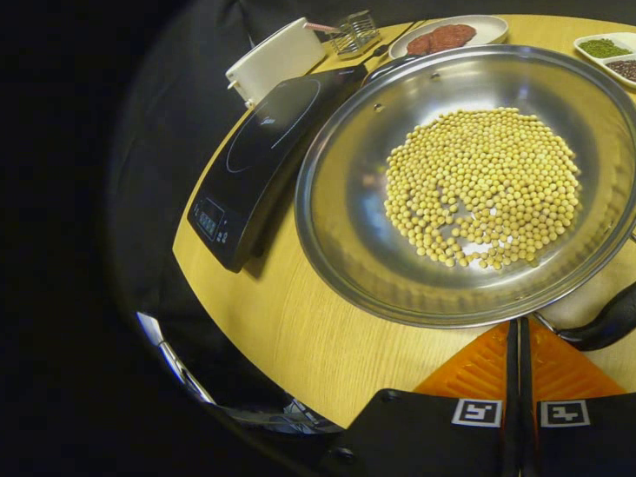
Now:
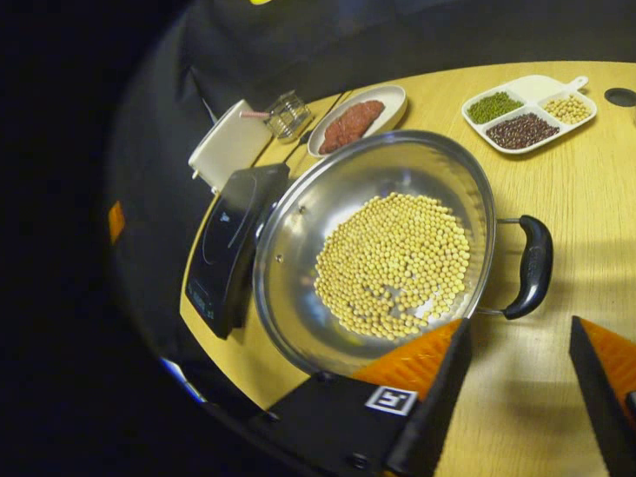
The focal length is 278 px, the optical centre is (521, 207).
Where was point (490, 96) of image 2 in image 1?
[596, 40]
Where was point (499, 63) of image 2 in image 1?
[593, 19]
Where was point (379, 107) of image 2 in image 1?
[471, 31]
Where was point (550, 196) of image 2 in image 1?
out of view
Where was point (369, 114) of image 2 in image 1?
[463, 35]
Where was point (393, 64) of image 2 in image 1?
[481, 0]
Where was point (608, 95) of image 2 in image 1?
out of view
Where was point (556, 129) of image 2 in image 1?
out of view
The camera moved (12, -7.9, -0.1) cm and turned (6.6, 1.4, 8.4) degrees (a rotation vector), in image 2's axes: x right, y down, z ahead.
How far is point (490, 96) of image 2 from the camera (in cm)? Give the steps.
Same point in image 1: (596, 40)
Lens distortion: too large to triangulate
Depth by eye ≈ 39.7 cm
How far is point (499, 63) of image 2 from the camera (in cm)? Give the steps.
Same point in image 1: (593, 19)
Lens distortion: too large to triangulate
Depth by eye ≈ 50.9 cm
